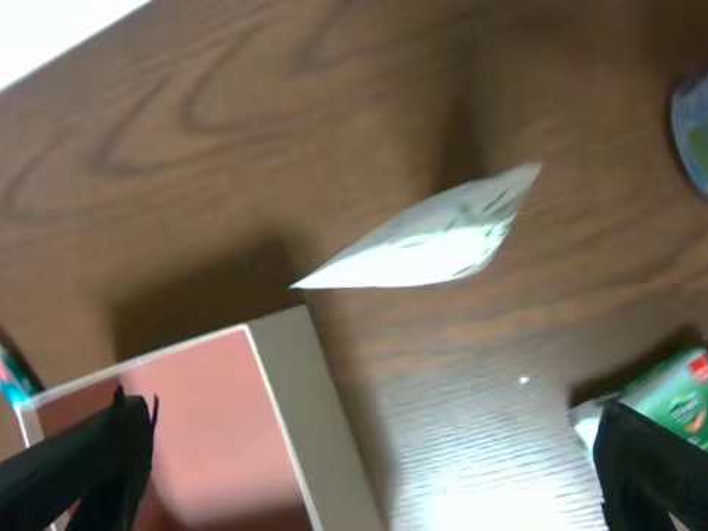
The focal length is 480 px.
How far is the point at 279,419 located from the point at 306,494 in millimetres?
45

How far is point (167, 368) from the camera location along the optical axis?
0.405 meters

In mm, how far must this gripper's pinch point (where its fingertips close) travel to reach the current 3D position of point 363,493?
281

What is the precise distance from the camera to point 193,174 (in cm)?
39.0

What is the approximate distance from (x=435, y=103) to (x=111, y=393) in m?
0.347

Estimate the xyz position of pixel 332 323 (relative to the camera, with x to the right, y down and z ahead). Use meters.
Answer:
(-0.016, 0.044, 0.361)

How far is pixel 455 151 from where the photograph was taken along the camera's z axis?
0.329 metres

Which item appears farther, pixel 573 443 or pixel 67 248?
pixel 67 248

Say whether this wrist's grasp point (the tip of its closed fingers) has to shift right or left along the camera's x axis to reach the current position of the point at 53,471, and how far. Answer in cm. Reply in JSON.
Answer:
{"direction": "left", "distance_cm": 4.6}

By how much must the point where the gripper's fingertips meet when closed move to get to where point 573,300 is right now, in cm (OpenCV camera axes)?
(14.2, -1.2, 21.6)

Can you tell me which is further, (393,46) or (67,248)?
(67,248)

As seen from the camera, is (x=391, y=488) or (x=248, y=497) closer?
(x=391, y=488)

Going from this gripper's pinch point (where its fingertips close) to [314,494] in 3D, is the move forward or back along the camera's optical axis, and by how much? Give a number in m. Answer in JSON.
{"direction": "forward", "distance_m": 0.184}

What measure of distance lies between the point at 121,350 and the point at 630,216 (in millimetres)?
409

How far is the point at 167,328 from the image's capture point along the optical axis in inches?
15.91

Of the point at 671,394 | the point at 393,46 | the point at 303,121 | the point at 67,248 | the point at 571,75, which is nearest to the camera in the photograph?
the point at 671,394

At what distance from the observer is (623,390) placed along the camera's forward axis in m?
0.295

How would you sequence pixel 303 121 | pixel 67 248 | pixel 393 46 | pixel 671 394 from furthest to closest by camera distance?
pixel 67 248 > pixel 303 121 > pixel 393 46 > pixel 671 394

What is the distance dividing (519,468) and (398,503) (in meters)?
0.093

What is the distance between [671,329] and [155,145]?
40.5 centimetres

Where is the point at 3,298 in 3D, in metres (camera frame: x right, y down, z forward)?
(-0.327, 0.031, 0.456)

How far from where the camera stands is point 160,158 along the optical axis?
399 millimetres

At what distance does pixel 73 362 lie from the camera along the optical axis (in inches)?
17.14

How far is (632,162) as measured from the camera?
29.6cm

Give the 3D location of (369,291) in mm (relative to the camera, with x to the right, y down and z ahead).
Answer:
(12, 19, 351)

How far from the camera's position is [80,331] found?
431 mm

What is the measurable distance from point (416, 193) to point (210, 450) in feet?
0.874
